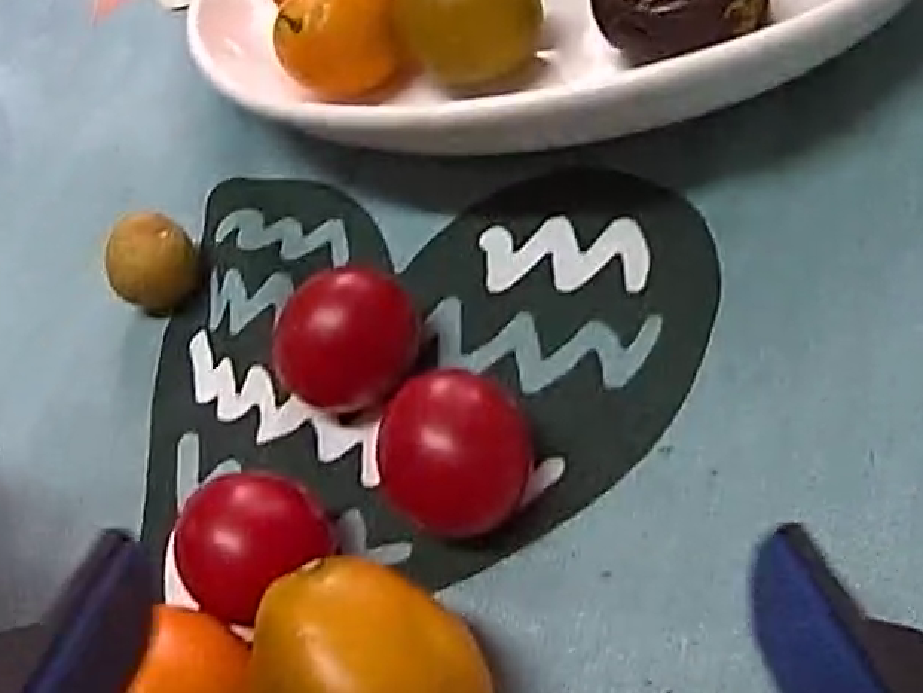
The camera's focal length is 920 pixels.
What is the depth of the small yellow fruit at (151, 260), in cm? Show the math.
Actual size ≈ 2.4 cm
Edge pixels: (130, 303), (172, 221)
Size in pixels = √((172 − 130)² + (303 − 221)²) = 92 px
Depth = focal length × actual size ÷ size in pixels = 920 × 2.4 ÷ 92 = 24.0 cm
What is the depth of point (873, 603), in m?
0.128
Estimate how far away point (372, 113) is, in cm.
19.6
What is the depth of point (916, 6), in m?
0.215
